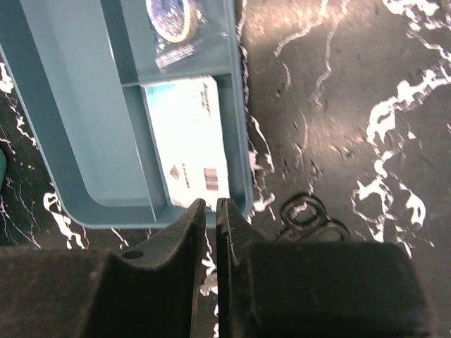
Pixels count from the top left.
(1) How should I move, left or right, to get my gripper in line with the scissors at pixel (x=318, y=225)? Answer in a sentence.
Solution: In the photo, the scissors at pixel (x=318, y=225) is found to the right of the gripper.
(2) How far off is the scissors at pixel (x=318, y=225) from whoever took this picture? Answer in a sentence.
Solution: The depth of the scissors at pixel (x=318, y=225) is 22.3 centimeters.
